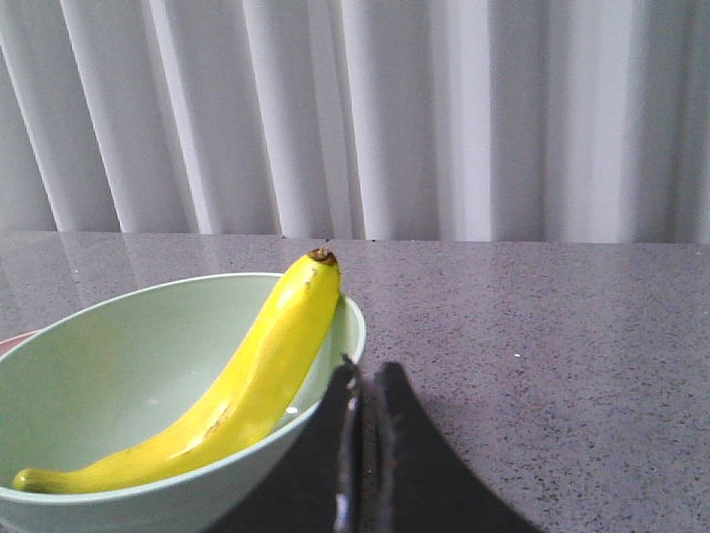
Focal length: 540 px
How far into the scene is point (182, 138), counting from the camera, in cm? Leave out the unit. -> 75.4
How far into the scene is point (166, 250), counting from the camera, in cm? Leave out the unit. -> 74.7
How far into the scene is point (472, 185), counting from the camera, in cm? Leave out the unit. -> 64.8
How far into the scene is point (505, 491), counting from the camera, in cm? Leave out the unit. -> 29.4
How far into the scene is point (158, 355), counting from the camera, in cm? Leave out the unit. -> 35.5
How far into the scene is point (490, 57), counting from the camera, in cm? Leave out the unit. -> 57.7
